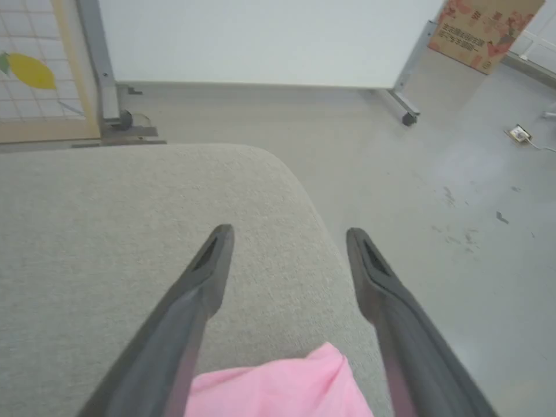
The estimated depth of the grey floor @ x=487, y=244 from the camera is 94cm.
The z-distance from the camera to the plain white panel @ x=267, y=40 is 91cm.
Comparing the surface at x=318, y=305 and the cardboard box @ x=480, y=29, the smaller distance from the camera belongs to the surface at x=318, y=305.
The surface at x=404, y=63 is at a depth of 115cm.
